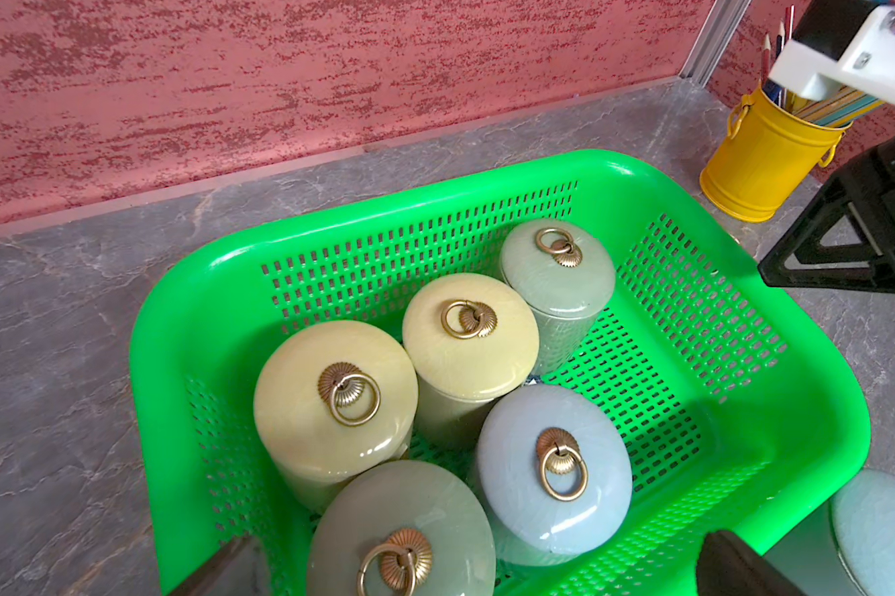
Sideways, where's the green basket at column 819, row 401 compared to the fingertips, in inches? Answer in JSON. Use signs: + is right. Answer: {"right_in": 8.3}
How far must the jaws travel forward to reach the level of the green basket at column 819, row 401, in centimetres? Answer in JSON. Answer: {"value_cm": 16.1}
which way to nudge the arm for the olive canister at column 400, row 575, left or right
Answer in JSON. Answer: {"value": "left"}
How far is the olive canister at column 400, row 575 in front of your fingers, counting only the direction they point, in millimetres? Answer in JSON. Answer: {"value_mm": 54}
